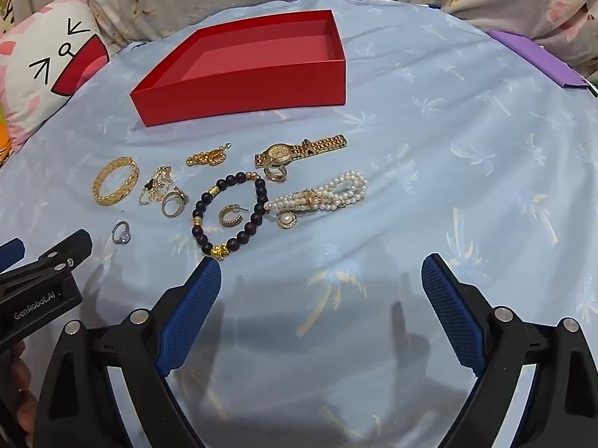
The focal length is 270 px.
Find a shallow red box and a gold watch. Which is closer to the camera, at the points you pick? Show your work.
Shallow red box: pixel (304, 48), depth: about 38.0 cm
Gold watch: pixel (280, 154), depth: about 21.4 cm
Depths: 21.4 < 38.0
Closer to the camera: gold watch
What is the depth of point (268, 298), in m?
0.141
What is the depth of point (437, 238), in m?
0.160
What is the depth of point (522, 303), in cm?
12.3
